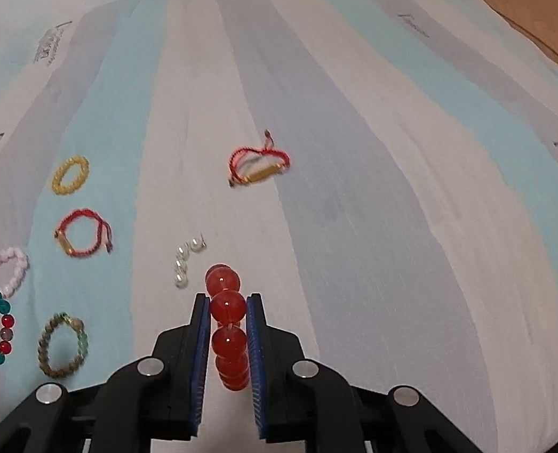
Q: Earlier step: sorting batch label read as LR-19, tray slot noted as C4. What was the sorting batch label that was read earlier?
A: LR-19
Q: Is it the case that the spot at 268,354 is closer to the camera than the spot seen at 381,197?
A: Yes.
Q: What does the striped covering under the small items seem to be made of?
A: Fabric
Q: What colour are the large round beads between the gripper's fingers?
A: Red
Q: Between the spot at 293,274 and the spot at 492,87, which is at greater depth?
A: The more distant is the spot at 492,87.
Q: Camera distance of the spot at 172,199 (cm)?
A: Around 33.3 centimetres.
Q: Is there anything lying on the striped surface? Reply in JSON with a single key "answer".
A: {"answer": "yes"}
